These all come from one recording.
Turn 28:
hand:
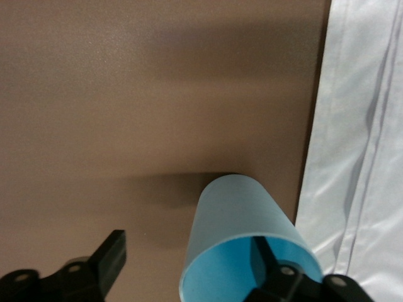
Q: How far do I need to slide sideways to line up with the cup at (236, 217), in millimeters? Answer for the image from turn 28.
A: 28 mm to the right.
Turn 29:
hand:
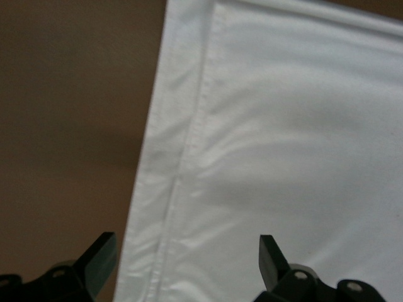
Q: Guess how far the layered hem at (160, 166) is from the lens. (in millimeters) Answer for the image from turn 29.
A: ~258 mm.
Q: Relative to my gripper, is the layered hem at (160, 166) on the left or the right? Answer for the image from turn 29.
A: Left.
